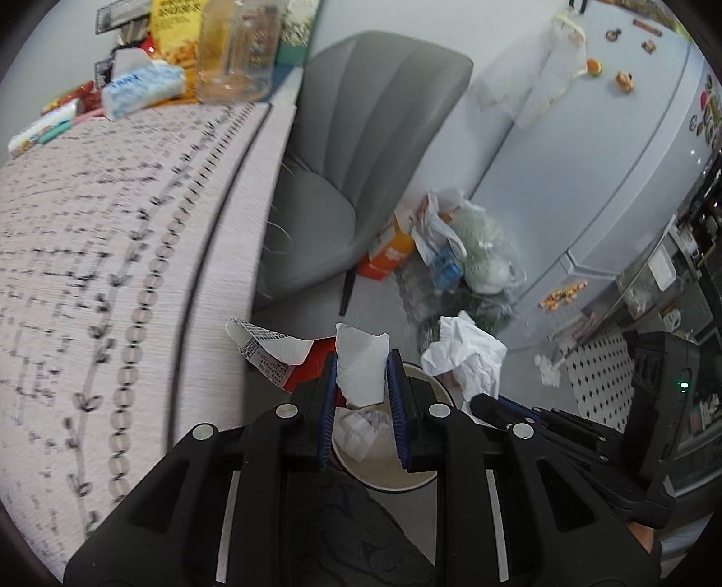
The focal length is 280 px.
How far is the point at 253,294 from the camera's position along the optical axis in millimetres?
153

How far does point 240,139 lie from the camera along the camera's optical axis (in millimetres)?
244

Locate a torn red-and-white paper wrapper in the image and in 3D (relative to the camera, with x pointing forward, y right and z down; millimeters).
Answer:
(359,368), at (118, -1, 34)

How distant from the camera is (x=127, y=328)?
111 millimetres

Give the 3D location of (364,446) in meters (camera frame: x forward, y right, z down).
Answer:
(0.587, 0.009, 0.375)

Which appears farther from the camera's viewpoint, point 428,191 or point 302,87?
point 428,191

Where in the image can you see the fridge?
(609,158)

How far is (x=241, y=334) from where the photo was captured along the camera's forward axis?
0.127m

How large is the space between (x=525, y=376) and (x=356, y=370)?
4.130 feet

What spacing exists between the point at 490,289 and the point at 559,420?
2.185ft

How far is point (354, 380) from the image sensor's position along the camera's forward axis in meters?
0.114

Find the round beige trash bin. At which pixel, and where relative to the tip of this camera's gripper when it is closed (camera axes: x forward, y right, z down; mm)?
(381,468), offset (419, 49, 382)

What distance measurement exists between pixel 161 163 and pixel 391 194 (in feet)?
1.362

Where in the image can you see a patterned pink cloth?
[90, 226]

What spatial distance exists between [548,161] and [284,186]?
0.793 metres

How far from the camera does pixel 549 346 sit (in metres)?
1.208

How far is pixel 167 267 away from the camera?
141 millimetres

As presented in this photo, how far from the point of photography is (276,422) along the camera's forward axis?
0.072 meters

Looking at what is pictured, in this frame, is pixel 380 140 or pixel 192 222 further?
pixel 380 140

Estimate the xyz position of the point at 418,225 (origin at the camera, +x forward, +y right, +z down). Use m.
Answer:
(0.977, 0.209, -0.230)

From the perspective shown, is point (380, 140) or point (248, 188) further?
point (380, 140)

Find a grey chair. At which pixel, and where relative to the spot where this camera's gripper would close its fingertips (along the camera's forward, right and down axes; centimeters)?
(361, 158), offset (50.4, 0.3, -35.8)
